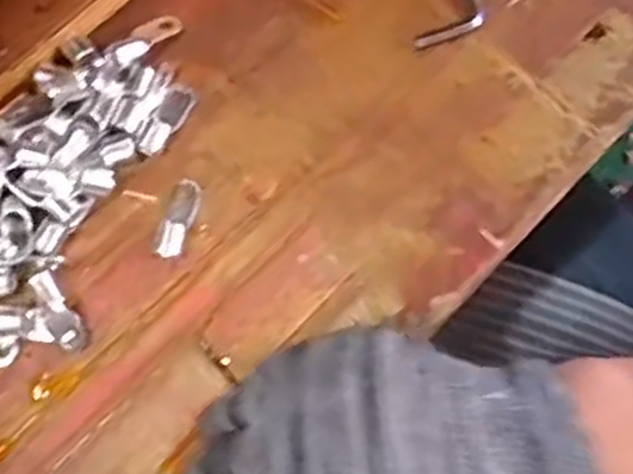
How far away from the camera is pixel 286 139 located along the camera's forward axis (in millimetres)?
337

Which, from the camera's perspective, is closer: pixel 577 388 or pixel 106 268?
pixel 577 388

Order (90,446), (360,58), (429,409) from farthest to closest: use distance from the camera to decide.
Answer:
(360,58), (90,446), (429,409)

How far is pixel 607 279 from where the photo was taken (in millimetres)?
504

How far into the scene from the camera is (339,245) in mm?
327

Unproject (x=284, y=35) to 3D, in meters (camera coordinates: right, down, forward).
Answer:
(-0.013, -0.081, 0.347)

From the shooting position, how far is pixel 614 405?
253 mm

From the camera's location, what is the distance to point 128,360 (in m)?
0.319

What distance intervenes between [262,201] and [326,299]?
0.045 metres

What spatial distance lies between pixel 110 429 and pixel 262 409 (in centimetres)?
8.7

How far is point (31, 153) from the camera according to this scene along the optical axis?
327mm

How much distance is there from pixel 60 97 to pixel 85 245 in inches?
2.29

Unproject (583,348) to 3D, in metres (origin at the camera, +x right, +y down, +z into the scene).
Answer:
(0.148, 0.062, 0.484)

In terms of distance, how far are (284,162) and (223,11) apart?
69mm

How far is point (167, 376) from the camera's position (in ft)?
1.035

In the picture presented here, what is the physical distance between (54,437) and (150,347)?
0.047m

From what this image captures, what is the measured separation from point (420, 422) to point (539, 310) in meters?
0.289

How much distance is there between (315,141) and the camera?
33.6cm

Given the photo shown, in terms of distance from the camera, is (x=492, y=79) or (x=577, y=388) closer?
(x=577, y=388)

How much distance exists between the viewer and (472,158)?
0.332 meters

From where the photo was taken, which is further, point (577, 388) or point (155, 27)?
point (155, 27)

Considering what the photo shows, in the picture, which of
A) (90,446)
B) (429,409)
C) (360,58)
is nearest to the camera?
(429,409)

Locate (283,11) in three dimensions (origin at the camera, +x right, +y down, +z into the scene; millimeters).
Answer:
(-13, -91, 349)
